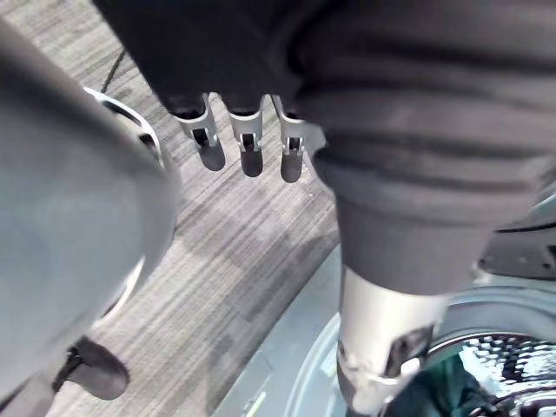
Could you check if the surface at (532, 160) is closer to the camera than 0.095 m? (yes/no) Yes
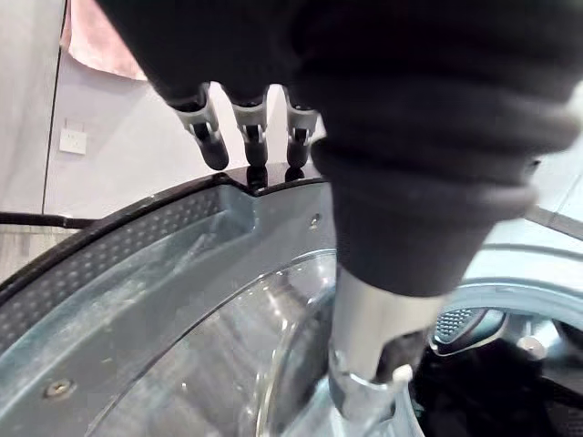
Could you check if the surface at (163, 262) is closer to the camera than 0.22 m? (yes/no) Yes
